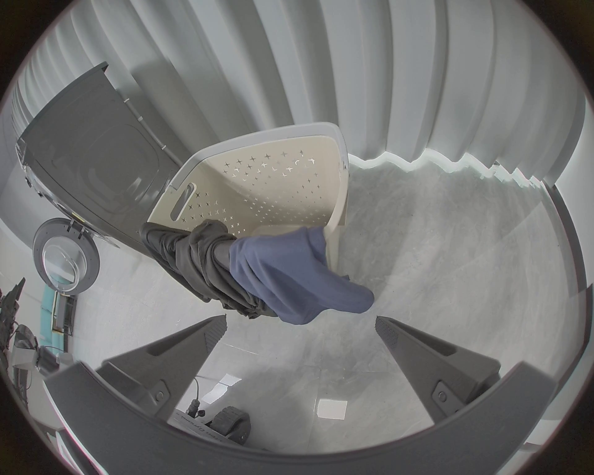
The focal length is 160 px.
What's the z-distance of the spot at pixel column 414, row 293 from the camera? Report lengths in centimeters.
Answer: 38.8 cm
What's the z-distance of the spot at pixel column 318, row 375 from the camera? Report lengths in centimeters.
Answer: 35.0 cm
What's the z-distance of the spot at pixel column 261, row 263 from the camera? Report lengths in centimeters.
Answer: 16.1 cm
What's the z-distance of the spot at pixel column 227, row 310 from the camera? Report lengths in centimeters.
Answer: 50.4 cm
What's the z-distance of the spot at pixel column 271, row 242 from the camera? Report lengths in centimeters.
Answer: 15.3 cm
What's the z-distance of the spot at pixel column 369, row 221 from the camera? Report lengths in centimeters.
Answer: 53.7 cm
